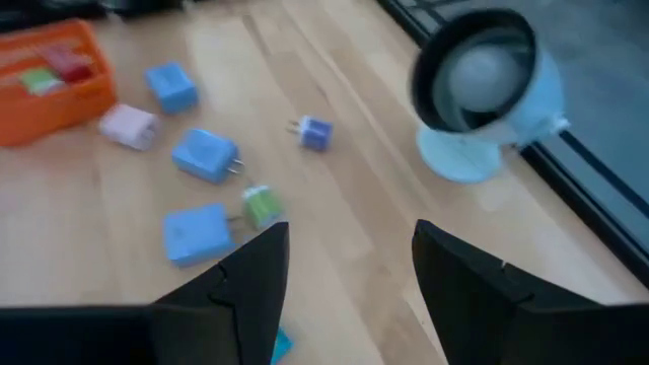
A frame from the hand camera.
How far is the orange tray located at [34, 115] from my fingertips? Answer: 401 millimeters
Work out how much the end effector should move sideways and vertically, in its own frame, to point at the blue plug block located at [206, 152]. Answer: left 136 millimeters, then down 41 millimeters
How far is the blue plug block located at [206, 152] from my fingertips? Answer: 284 millimeters
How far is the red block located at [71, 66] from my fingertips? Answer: 429 millimeters
